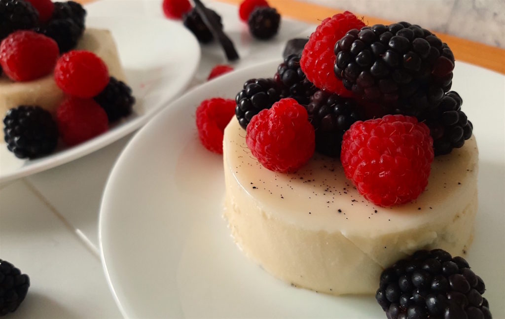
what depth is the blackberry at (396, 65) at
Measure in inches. 6.3
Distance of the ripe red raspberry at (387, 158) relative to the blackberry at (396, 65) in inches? 0.9
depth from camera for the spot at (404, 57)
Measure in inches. 6.2
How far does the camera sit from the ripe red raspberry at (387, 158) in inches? 6.3
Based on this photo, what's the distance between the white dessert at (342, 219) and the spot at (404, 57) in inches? 1.8
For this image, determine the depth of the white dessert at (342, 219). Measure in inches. 6.7
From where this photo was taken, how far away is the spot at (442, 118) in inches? 6.8
